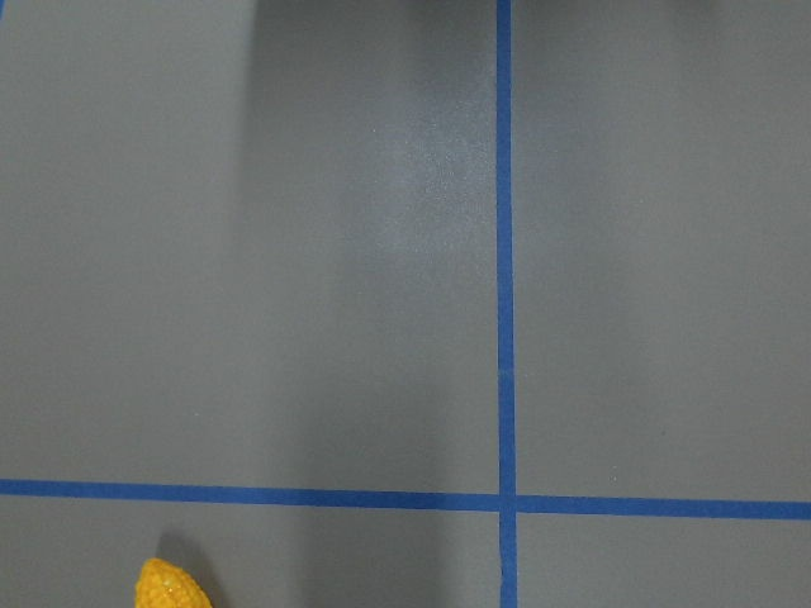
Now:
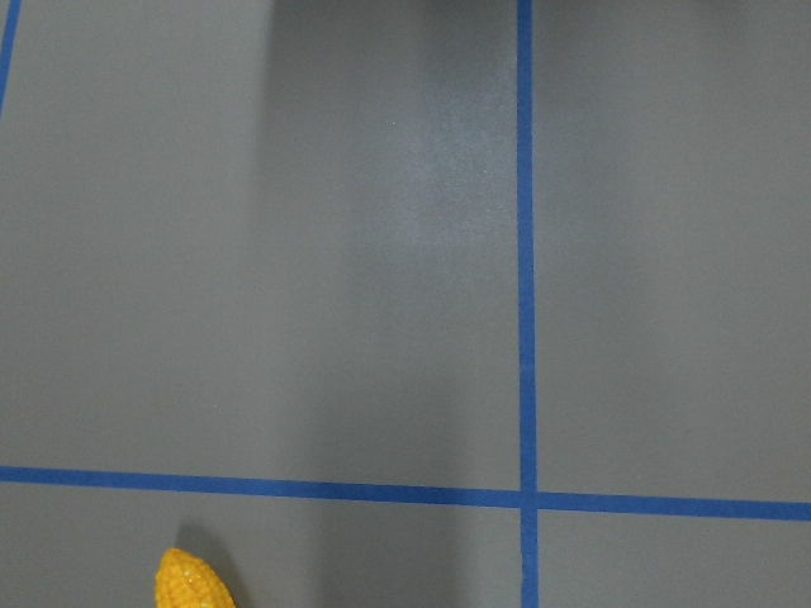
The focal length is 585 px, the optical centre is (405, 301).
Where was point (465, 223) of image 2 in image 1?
[445, 229]
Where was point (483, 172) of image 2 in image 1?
[463, 179]
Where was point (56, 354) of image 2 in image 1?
[35, 361]
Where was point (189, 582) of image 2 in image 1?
[169, 591]
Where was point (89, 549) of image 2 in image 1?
[68, 558]
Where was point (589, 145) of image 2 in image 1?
[567, 152]
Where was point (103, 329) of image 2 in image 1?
[82, 337]
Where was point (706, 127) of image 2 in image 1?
[681, 134]
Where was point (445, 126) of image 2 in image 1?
[425, 133]
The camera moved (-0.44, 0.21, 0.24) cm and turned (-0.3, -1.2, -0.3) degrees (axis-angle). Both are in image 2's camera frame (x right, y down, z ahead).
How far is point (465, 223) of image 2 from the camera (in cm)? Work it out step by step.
Same point in image 1: (445, 229)
Lens distortion: small
Corrected for the turn = (445, 229) rotated by (0.3, 1.2, 0.3) degrees = (458, 226)
Shift in x = 458 − 465 = -7 px, too small to triangulate
Depth ≈ 38.5 cm
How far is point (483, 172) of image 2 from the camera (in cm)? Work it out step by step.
Same point in image 1: (463, 179)
Lens distortion: small
Corrected for the turn = (463, 179) rotated by (0.3, 1.2, 0.3) degrees = (476, 176)
Shift in x = 476 − 483 = -7 px, too small to triangulate
Depth ≈ 39.0 cm
